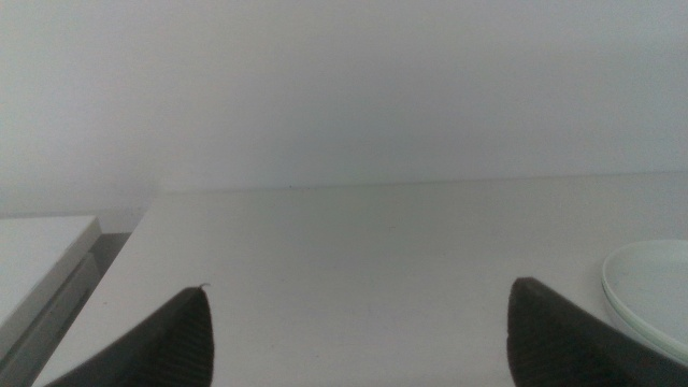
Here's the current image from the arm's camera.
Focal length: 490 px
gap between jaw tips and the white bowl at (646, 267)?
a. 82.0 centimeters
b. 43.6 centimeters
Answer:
b
